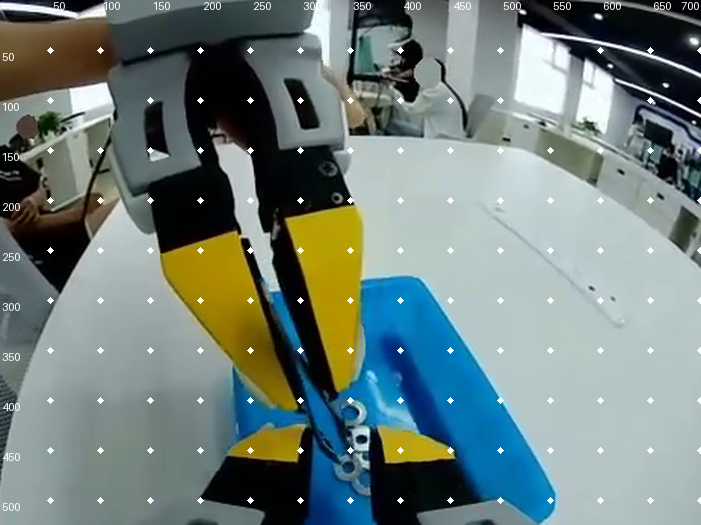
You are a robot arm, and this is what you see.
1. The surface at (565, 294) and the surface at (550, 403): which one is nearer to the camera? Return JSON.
{"result": "surface at (550, 403)"}
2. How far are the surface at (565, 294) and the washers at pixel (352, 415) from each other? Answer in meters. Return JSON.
{"result_m": 0.272}
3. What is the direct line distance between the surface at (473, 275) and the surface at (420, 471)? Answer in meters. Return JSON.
{"result_m": 0.270}
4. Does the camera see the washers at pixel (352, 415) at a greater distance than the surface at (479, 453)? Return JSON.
{"result": true}
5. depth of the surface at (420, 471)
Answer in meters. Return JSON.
{"result_m": 0.070}
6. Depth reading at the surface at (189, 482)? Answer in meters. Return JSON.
{"result_m": 0.129}
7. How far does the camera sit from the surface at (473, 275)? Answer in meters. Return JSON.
{"result_m": 0.313}
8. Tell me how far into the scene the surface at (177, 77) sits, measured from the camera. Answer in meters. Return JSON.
{"result_m": 0.085}
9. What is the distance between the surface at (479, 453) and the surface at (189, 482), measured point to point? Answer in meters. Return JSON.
{"result_m": 0.161}
